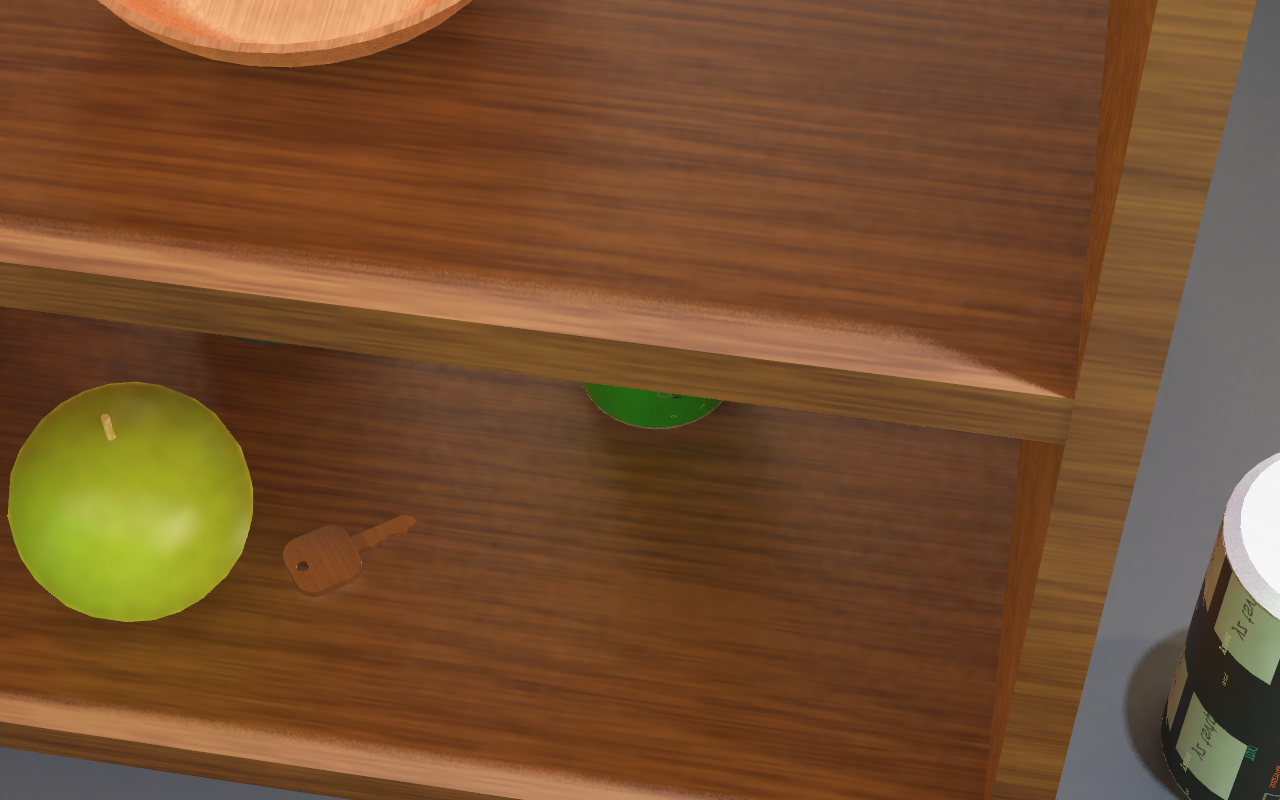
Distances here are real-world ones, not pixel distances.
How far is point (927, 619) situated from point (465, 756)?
5.99 inches

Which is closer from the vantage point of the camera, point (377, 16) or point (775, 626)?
point (377, 16)

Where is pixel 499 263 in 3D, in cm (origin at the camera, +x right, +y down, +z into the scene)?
(-3.3, -3.2, 58.5)

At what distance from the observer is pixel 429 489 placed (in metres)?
0.83

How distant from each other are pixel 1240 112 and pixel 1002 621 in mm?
262

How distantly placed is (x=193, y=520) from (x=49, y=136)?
179 mm

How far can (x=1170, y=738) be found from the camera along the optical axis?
77.2 cm

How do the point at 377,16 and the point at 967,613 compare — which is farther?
the point at 967,613

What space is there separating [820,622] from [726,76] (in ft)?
0.77

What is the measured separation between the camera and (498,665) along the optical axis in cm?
79.0

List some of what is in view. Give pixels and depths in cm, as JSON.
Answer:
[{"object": "key", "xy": [336, 554], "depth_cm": 81.2}]

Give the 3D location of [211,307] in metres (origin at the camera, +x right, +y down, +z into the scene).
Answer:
(-0.100, -0.022, 0.588)

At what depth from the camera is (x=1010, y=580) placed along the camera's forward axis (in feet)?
2.54

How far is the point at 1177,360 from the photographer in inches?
34.63

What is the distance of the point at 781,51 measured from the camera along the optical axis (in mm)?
625

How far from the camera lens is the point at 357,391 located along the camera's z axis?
0.85 metres

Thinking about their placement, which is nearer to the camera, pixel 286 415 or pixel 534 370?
pixel 534 370

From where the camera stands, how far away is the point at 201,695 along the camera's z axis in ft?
2.58
